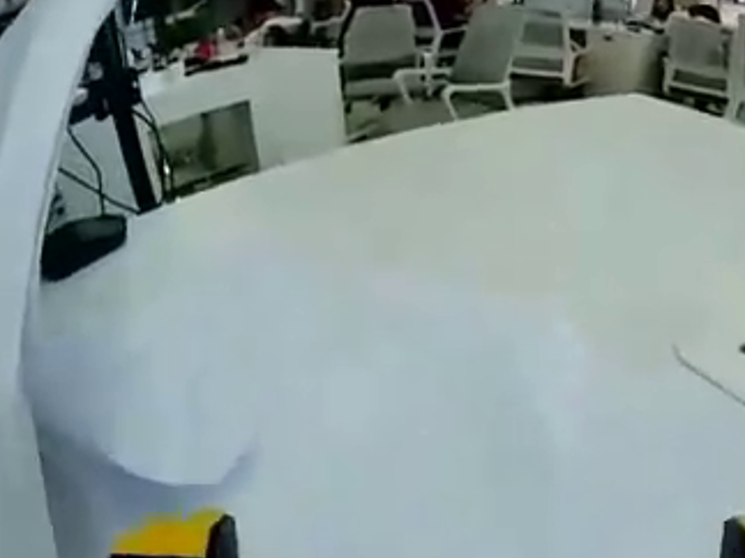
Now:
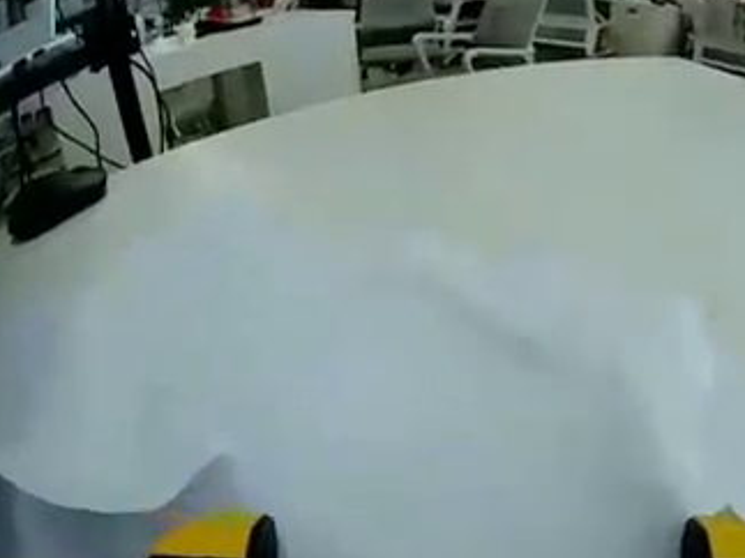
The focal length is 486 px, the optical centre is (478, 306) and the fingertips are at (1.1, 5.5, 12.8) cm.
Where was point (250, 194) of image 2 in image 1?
[253, 243]
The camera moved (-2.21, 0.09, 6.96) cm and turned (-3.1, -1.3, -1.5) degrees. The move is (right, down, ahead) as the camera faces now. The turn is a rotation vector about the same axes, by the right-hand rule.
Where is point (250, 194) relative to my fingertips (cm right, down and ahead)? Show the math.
Same point in image 1: (253, 243)
Lens distortion: too large to triangulate
Depth by eye ≈ 28.7 cm
Right of the camera ≈ -14.9 cm
Down from the camera ≈ -7.3 cm
Offset = (right, down, depth) − fingertips = (-14.9, -7.3, 28.7) − (1.1, 5.5, 12.8) = (-16.0, -12.8, 15.9) cm
Between the fingers? no
